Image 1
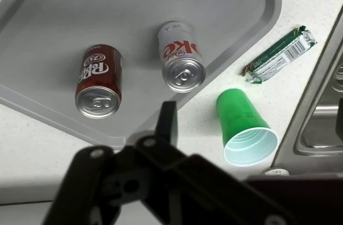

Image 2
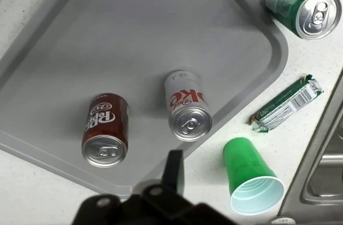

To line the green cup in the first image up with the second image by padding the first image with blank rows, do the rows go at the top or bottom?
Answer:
top
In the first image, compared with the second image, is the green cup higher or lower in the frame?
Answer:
higher
